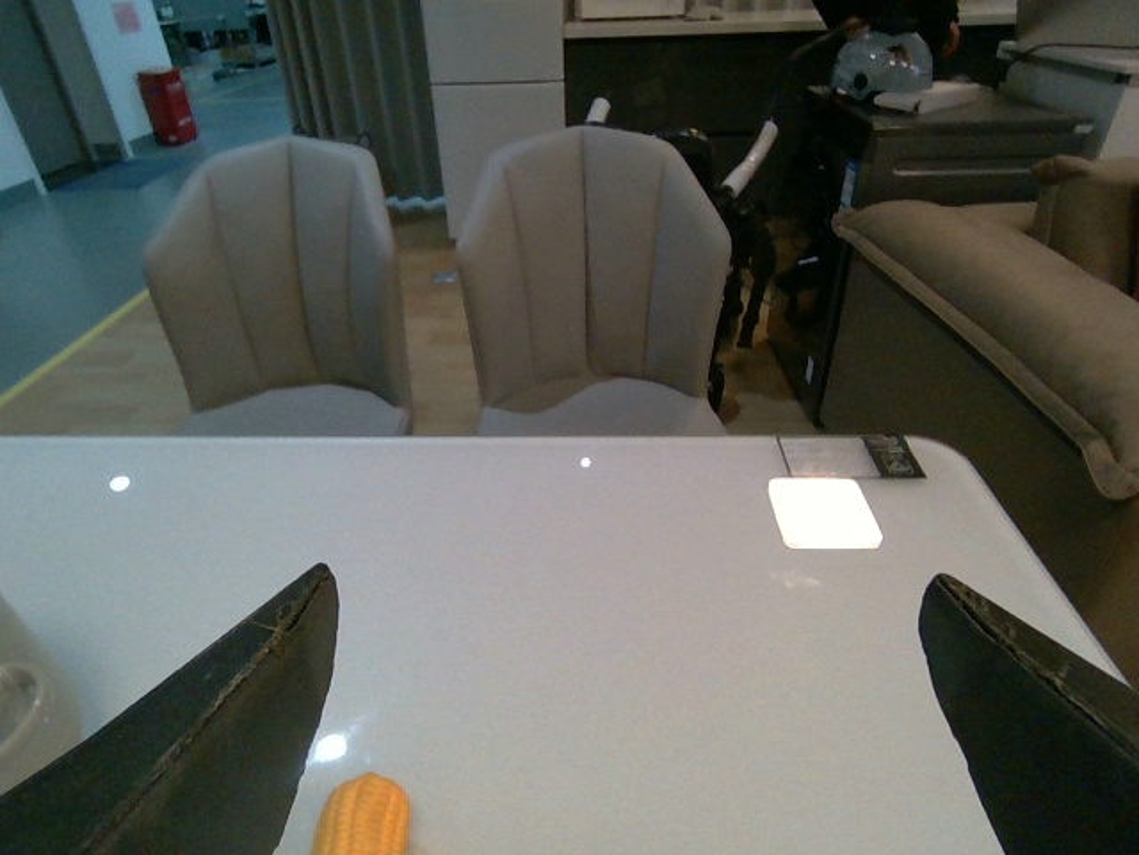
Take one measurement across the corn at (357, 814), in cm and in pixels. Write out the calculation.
Actual span ≈ 4.6 cm
Edges: (323, 814), (410, 814)
Apparent span = 410 - 323 = 87 px
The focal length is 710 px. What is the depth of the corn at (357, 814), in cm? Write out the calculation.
Depth = focal length * actual span / apparent span = 710 * 4.6 / 87 = 37.5 cm
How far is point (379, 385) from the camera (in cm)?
134.3
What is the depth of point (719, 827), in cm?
42.6
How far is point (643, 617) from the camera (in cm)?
56.9
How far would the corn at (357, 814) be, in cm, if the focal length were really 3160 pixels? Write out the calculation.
Depth = focal length * actual span / apparent span = 3160 * 4.6 / 87 = 167.1 cm
